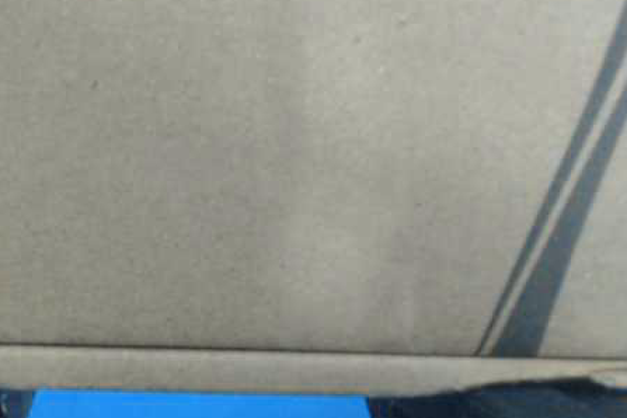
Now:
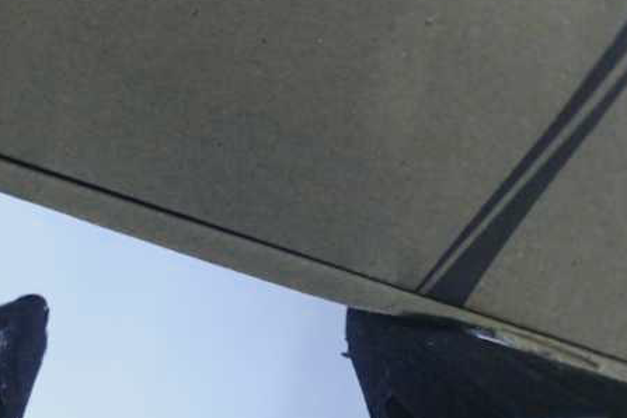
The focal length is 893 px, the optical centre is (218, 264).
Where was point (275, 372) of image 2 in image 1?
out of view
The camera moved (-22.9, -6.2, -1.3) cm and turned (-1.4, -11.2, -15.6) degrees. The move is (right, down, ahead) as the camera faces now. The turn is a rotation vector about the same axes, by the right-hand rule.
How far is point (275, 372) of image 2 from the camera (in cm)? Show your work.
Match in image 1: out of view, so can't triangulate
Depth ~ 27.6 cm
